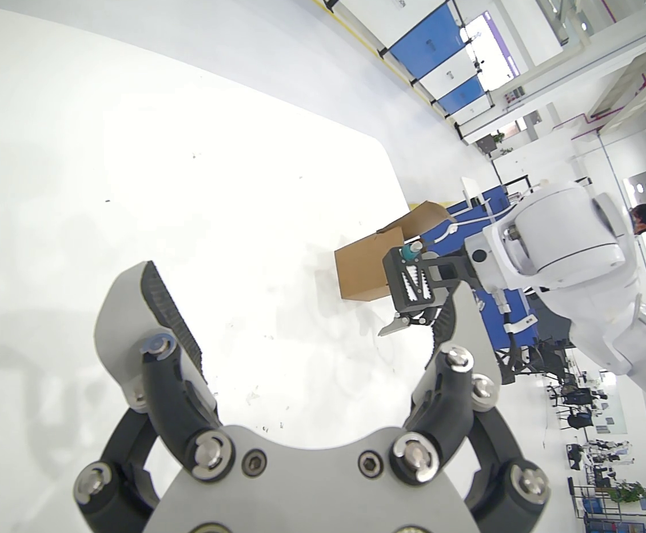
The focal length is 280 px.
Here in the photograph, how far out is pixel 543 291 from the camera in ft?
1.05

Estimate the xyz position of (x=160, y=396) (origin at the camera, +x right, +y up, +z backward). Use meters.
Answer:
(-0.041, -0.032, -0.065)

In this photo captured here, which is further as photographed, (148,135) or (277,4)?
(277,4)

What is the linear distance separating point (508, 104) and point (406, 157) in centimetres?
383.8

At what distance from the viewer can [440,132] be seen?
5.14 metres

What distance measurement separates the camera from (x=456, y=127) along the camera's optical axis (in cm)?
611.3

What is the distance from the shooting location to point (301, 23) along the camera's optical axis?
245.9 cm

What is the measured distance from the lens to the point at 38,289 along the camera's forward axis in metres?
0.17

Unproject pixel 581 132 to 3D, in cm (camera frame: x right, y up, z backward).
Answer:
(562.2, 291.4, -579.0)

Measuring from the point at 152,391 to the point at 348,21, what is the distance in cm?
452.6

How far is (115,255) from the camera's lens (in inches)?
8.38

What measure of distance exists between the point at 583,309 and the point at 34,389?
0.50m

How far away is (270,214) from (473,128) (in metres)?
6.96

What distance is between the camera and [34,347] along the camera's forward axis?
0.16m

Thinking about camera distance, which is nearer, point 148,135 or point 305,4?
point 148,135

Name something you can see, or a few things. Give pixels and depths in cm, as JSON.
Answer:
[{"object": "brown cardboard carton", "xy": [362, 270], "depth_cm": 40.8}]

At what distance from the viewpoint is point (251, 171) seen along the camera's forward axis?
363 mm

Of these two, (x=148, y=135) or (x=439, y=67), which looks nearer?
(x=148, y=135)
